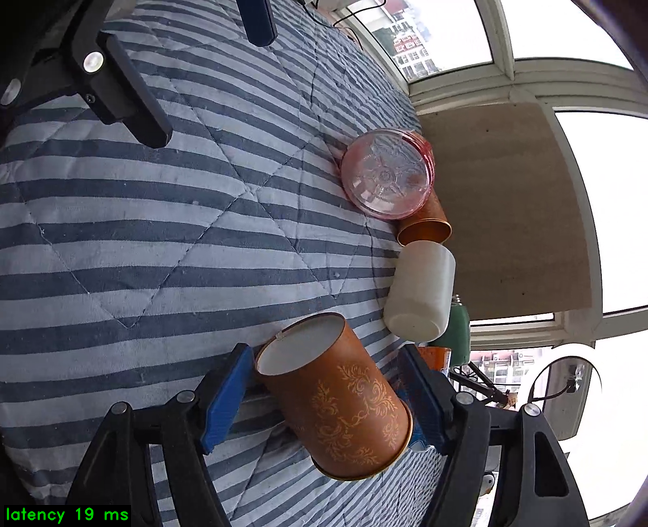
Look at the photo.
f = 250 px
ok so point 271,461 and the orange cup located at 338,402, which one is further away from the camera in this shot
point 271,461
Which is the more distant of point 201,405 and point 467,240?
point 467,240
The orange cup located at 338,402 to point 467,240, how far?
536 mm
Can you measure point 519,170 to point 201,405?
687 mm
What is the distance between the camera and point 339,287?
203 mm
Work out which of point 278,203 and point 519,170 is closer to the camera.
point 278,203
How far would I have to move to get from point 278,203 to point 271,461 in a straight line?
168 mm
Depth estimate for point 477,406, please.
63 mm
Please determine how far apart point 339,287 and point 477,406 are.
150 mm
